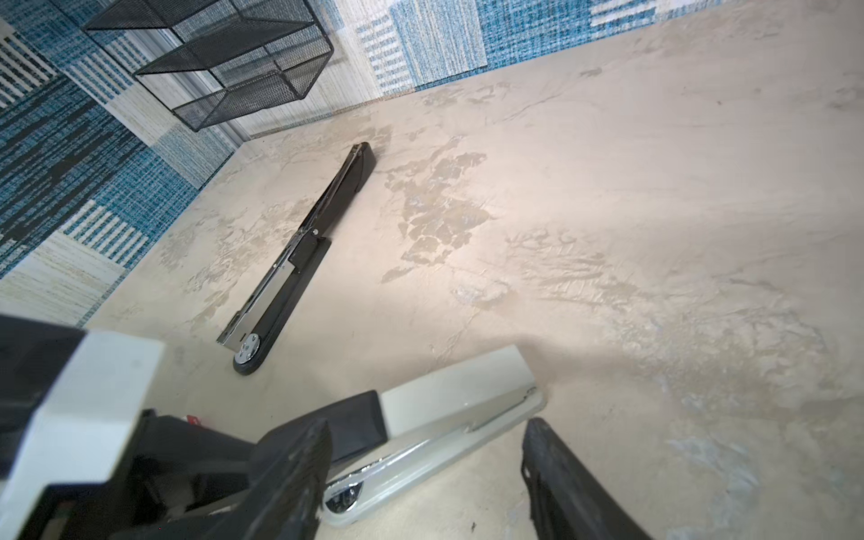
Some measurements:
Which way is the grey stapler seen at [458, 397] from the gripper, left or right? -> Right, no doubt.
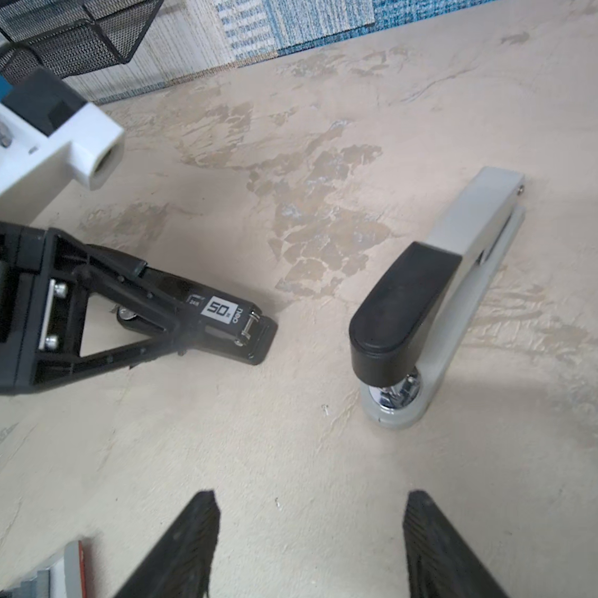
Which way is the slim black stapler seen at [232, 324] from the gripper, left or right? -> Left, no doubt.
